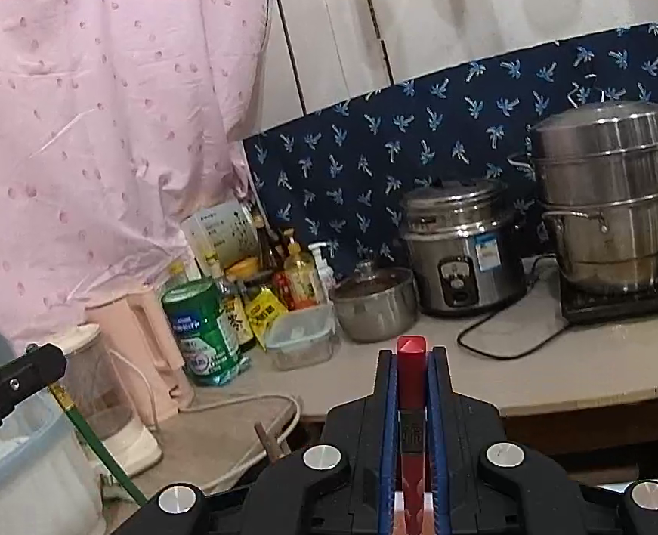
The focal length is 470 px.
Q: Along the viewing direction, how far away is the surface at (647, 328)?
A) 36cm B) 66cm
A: B
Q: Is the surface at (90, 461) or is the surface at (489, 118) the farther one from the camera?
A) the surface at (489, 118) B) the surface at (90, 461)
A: A
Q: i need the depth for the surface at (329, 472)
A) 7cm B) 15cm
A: A
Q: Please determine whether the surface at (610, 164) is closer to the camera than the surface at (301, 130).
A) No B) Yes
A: B
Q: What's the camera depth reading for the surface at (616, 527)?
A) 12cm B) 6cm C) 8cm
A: B
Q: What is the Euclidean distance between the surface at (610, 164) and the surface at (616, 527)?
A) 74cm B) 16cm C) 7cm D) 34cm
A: A
